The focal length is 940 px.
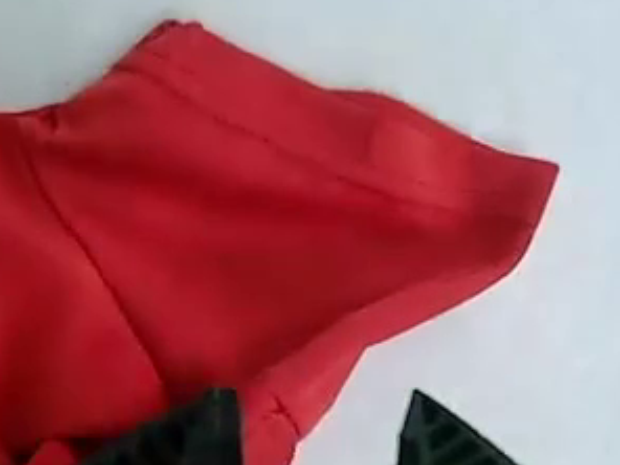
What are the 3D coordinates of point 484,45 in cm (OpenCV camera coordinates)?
(4.3, -4.6, 23.9)

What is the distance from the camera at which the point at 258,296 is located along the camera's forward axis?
21.5cm

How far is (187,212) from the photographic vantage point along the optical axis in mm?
215

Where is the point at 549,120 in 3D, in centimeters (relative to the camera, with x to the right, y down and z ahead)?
(6.0, -2.8, 24.0)

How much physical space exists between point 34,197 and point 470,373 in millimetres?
111

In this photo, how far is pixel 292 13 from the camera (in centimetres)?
23.1

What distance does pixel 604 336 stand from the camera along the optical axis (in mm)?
237

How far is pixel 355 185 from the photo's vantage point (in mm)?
220

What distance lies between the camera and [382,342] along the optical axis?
0.748 feet

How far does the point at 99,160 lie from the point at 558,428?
12.8 centimetres

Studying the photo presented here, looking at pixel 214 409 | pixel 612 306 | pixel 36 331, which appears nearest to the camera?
pixel 214 409

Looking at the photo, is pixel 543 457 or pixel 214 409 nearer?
pixel 214 409

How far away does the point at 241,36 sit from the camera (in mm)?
228

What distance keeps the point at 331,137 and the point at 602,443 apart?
102mm

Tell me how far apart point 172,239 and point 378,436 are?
6.9cm

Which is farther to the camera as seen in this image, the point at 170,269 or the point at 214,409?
the point at 170,269

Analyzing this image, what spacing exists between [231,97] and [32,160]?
0.047 meters

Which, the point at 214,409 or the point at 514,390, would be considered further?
the point at 514,390

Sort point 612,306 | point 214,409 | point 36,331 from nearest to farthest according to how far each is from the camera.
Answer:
1. point 214,409
2. point 36,331
3. point 612,306

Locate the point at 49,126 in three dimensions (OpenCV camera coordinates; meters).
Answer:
(-0.059, -0.024, 0.215)

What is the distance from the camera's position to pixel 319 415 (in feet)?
0.723

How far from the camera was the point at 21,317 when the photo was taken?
0.197m
